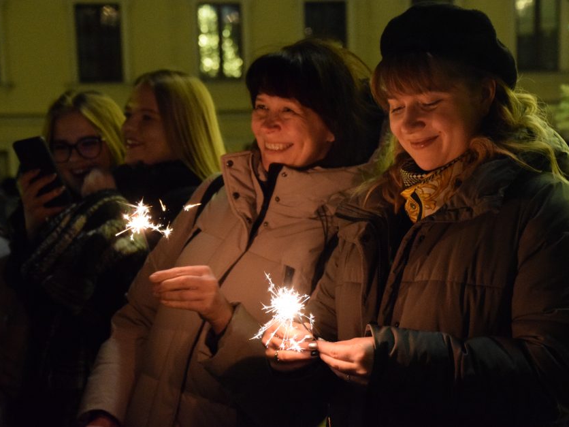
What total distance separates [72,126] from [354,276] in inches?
83.8

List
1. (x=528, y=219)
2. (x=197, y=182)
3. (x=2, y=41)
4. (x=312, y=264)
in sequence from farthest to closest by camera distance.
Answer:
1. (x=2, y=41)
2. (x=197, y=182)
3. (x=312, y=264)
4. (x=528, y=219)

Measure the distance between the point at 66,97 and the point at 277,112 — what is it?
170 centimetres

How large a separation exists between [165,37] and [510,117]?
50.0ft

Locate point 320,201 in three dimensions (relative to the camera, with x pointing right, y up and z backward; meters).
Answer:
(0.12, 0.04, -2.26)

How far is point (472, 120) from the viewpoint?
1740 mm

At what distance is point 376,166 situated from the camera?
2.27 meters

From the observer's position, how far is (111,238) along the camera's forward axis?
2806mm

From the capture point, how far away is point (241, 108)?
52.8 feet

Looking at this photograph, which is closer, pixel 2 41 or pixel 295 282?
pixel 295 282

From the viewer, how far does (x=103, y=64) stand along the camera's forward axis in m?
16.3

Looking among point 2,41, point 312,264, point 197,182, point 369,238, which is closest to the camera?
point 369,238

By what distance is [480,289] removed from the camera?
156 centimetres

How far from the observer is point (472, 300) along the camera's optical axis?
61.5 inches

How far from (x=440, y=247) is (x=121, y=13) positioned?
16046mm

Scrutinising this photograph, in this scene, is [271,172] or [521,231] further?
[271,172]

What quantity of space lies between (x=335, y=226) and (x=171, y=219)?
934 millimetres

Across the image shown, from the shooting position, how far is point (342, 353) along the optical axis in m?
1.59

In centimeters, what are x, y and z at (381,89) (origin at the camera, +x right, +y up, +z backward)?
(28, 35, -186)

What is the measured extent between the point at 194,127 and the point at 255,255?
44.6 inches

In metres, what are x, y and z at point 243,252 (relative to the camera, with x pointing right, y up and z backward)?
(-0.14, -0.14, -2.27)

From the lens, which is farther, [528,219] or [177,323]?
[177,323]

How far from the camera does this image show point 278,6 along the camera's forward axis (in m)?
16.3
